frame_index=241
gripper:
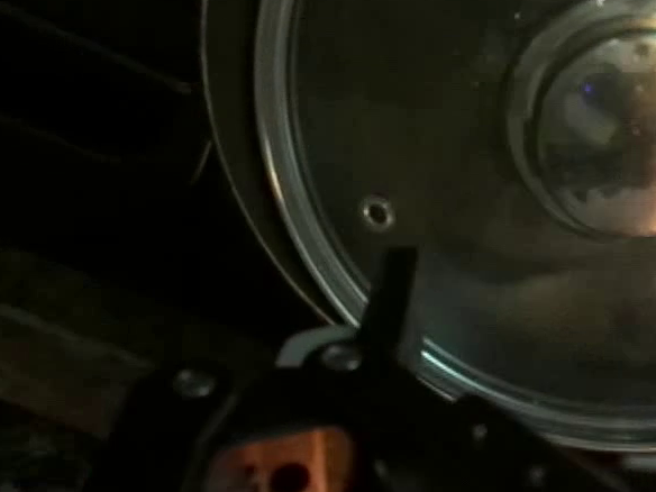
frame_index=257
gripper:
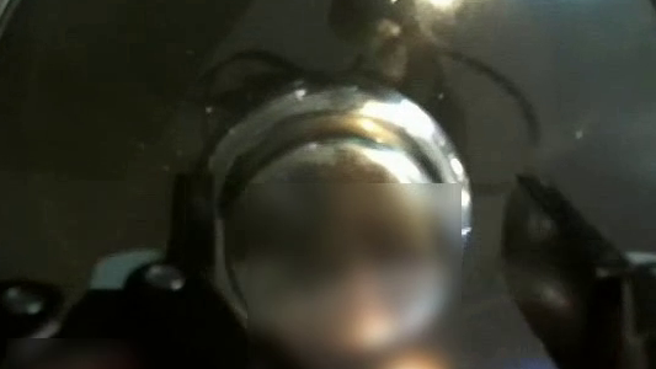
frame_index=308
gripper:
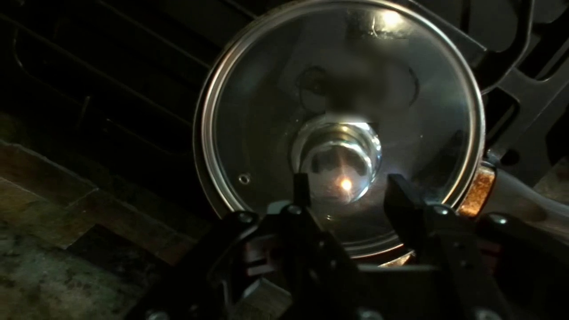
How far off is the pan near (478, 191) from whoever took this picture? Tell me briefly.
22.8 cm from the camera.
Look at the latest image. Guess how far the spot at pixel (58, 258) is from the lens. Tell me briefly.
Estimated at 21.3 cm.
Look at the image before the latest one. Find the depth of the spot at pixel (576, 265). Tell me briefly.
Somewhere near 14.5 cm.
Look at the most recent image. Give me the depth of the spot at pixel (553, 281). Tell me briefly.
9.6 cm from the camera.
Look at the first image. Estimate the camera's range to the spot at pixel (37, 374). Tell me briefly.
Its depth is about 34.8 cm.
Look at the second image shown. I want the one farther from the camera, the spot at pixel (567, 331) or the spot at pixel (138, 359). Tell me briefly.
It's the spot at pixel (567, 331).
